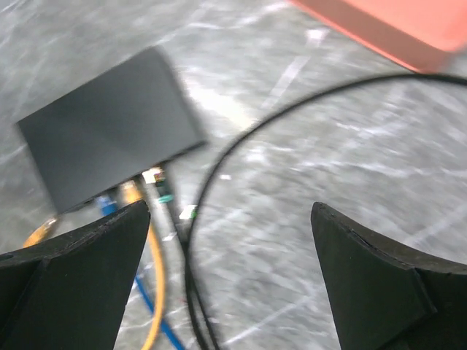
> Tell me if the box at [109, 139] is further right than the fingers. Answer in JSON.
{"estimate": false}
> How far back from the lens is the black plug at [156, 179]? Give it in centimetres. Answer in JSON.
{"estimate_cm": 27.2}
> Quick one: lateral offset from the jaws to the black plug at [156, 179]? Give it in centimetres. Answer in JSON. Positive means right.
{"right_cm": -7.4}
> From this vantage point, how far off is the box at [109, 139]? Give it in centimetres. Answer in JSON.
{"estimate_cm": 26.5}
